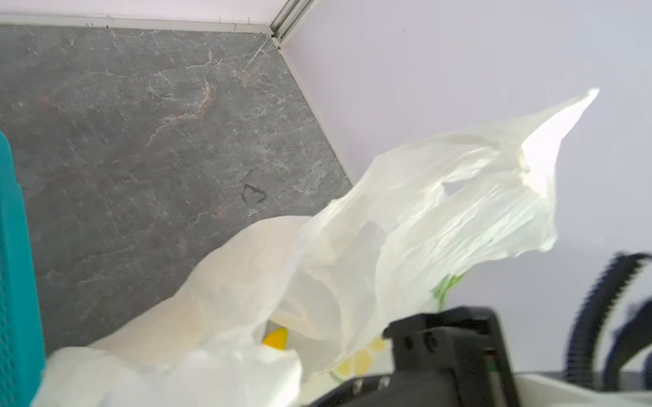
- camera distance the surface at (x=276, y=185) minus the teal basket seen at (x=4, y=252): 380 mm.
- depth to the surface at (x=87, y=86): 470 mm.
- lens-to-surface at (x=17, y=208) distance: 270 mm.
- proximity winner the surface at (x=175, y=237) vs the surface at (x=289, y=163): The surface at (x=175, y=237).
